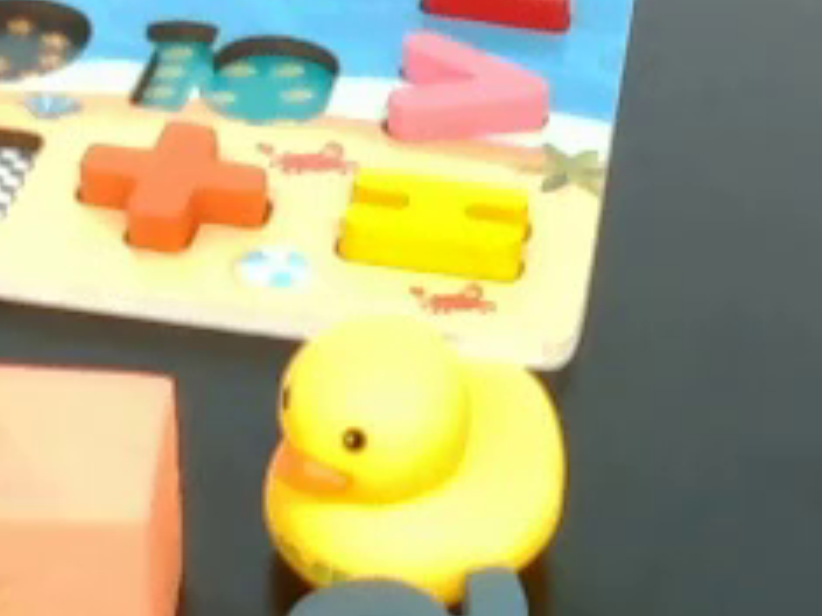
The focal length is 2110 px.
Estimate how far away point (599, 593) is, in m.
0.28
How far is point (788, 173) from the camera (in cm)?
36.7
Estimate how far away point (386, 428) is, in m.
0.26
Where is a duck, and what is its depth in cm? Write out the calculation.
Position in the image: (411, 449)
Edge pixels: (282, 438), (565, 482)
Span in the image = √((565 - 282)² + (482 - 438)²) = 286 px
Real span ≈ 3.7 cm
Distance = focal length · real span / span in the image = 2110 · 3.7 / 286 = 27.3 cm
